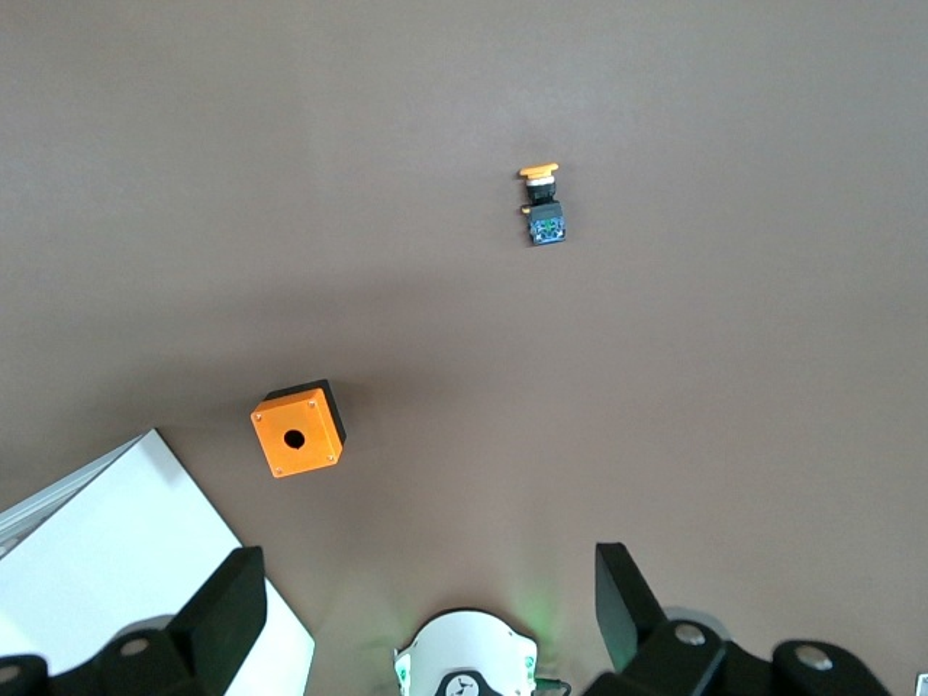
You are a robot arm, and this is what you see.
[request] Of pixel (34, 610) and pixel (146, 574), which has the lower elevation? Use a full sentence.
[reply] Of pixel (34, 610) and pixel (146, 574), pixel (146, 574) is lower.
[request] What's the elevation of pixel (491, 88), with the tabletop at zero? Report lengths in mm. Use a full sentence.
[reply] Pixel (491, 88) is 0 mm above the tabletop.
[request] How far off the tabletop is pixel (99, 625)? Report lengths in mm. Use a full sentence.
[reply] Relative to the tabletop, the height of pixel (99, 625) is 227 mm.
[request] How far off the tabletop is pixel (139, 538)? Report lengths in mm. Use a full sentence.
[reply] Pixel (139, 538) is 132 mm above the tabletop.
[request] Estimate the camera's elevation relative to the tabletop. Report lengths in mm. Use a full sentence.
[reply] The camera is 602 mm above the tabletop.
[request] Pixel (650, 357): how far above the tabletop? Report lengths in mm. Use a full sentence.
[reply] Relative to the tabletop, the height of pixel (650, 357) is 0 mm.
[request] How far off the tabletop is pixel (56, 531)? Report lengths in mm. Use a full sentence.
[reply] Pixel (56, 531) is 200 mm above the tabletop.
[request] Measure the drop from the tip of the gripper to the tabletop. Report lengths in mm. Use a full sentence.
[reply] To bring its tips level with the tabletop, the hand must descend 462 mm.
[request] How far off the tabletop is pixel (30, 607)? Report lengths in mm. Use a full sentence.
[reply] Pixel (30, 607) is 258 mm above the tabletop.
